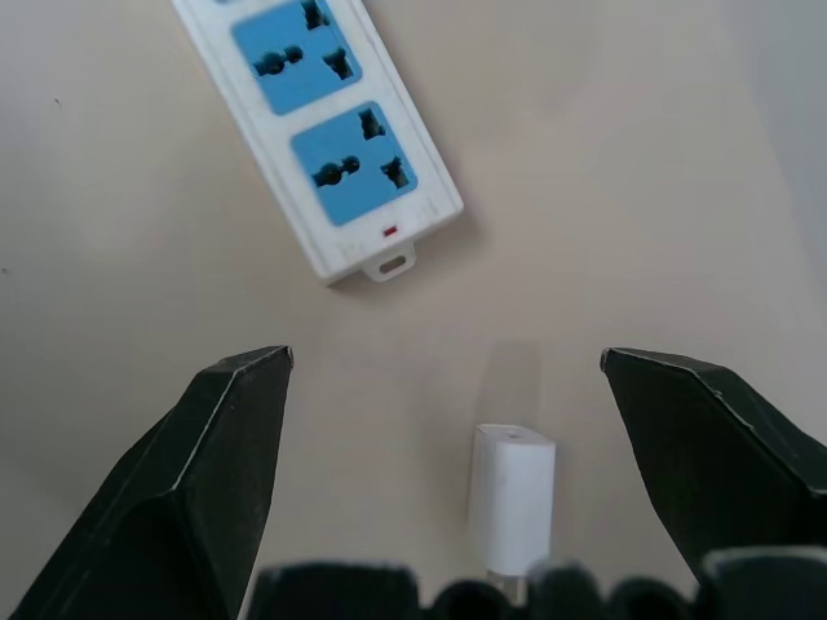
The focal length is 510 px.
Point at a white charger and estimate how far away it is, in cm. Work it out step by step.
Pixel: (513, 497)
Edges: (469, 509), (552, 514)
Size in pixels = √((552 − 469)² + (514 − 509)²) = 83 px
True size ≈ 3.3 cm
Distance = focal length × true size / size in pixels = 510 × 3.3 / 83 = 20.3 cm
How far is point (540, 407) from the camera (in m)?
0.219
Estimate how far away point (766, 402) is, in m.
0.069
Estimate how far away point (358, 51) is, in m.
0.175
